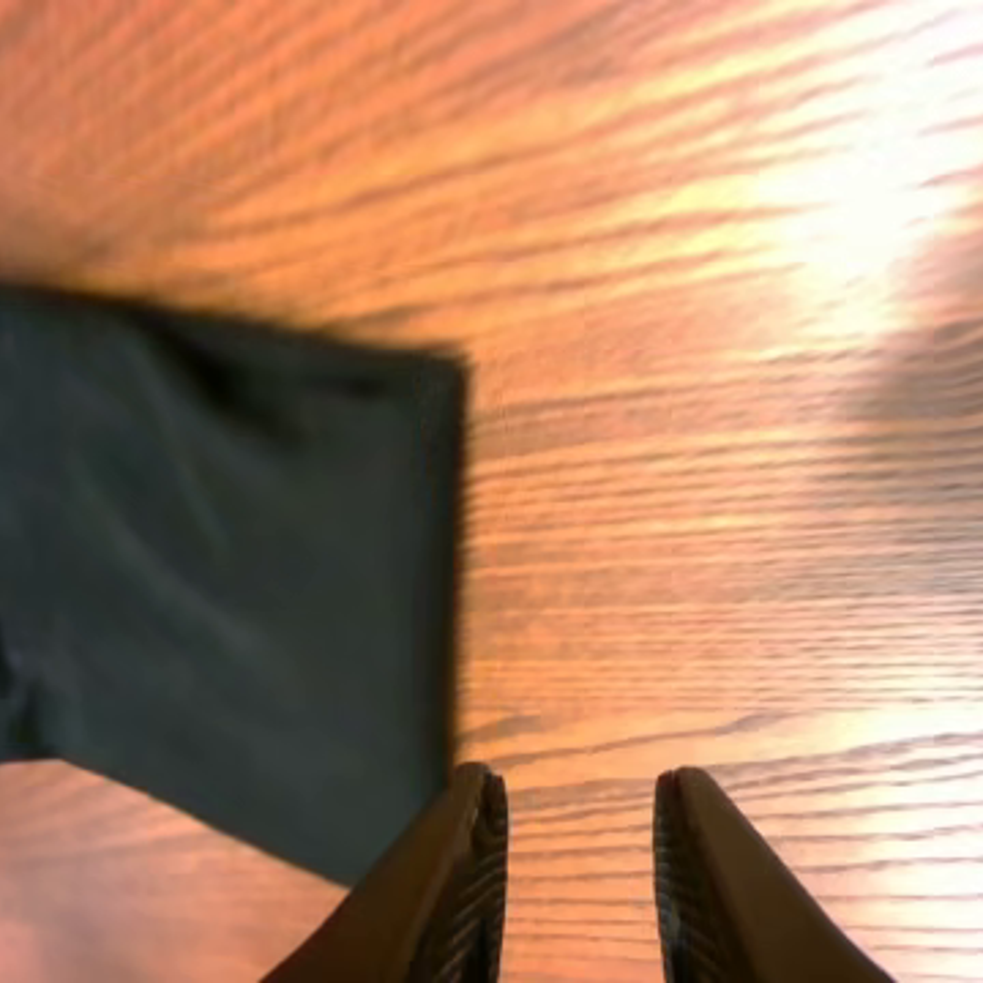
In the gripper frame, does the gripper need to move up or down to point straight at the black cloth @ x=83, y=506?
down
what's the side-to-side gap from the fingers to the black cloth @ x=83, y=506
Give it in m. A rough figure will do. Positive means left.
0.18
